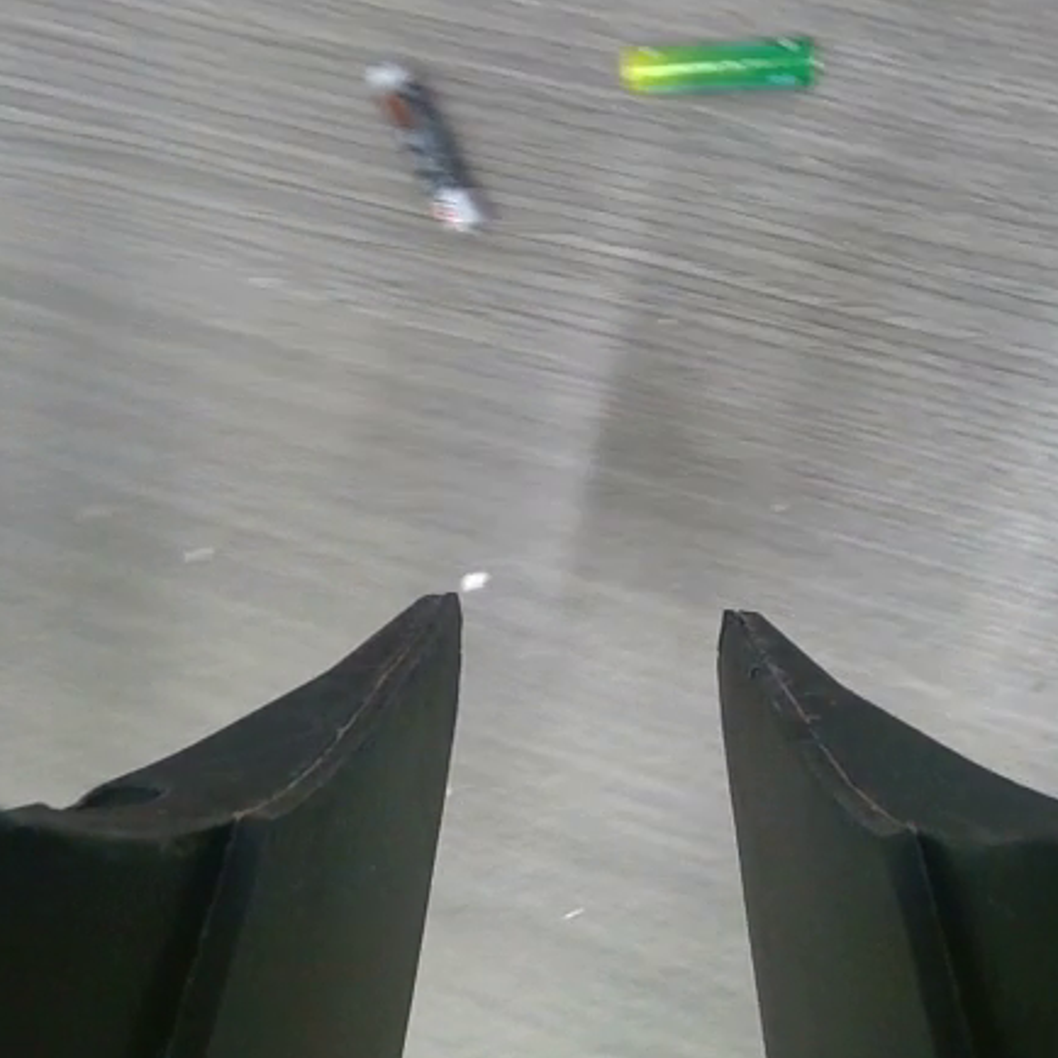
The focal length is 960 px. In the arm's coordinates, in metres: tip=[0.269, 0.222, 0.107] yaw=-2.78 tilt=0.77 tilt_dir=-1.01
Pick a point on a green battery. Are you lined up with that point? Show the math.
Green battery: pixel (742, 64)
Where the gripper would land, going straight down: (663, 539)
Offset right in the image: about 0.019 m
Offset up in the image: about 0.109 m
Image right, in the arm's axes = (cos(yaw), sin(yaw)) = (cos(-2.78), sin(-2.78)) = (-0.935, -0.354)
Image up, in the arm's axes = (-sin(yaw), cos(yaw)) = (0.354, -0.935)
Move = offset right * image right + offset up * image up = 0.019 * (-0.935, -0.354) + 0.109 * (0.354, -0.935) = (0.021, -0.109) m
New position = tip + move = (0.269, 0.222) + (0.021, -0.109) = (0.290, 0.113) m
Distance to move = sqrt(0.021^2 + (-0.109)^2) = 0.111 m
Lined up (within 0.02 m)? 0.111 >= 0.02, so no
